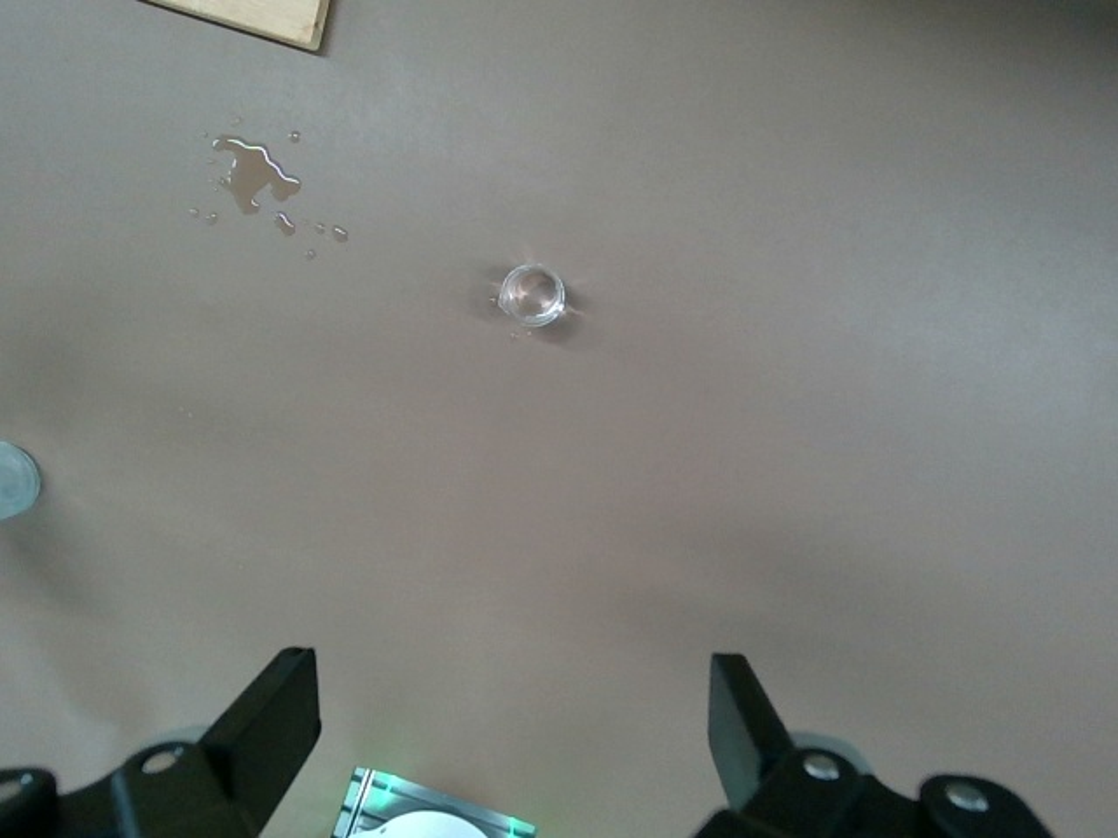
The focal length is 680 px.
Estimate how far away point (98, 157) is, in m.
0.58
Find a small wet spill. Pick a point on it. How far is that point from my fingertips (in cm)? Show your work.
Where the fingertips would meet: pixel (518, 668), depth ≈ 16.4 cm
Small wet spill: pixel (254, 170), depth ≈ 57.4 cm
Forward = object depth − fingertip depth = 57.4 − 16.4 = 41.0 cm
Right of the fingertips ≈ -25.4 cm
Down from the fingertips ≈ -27.6 cm
Total distance = √(forward² + right² + down²) = √(41.0² + (-25.4)² + (-27.6)²) = 55.6 cm
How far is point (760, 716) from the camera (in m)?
0.12
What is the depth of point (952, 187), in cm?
55.2
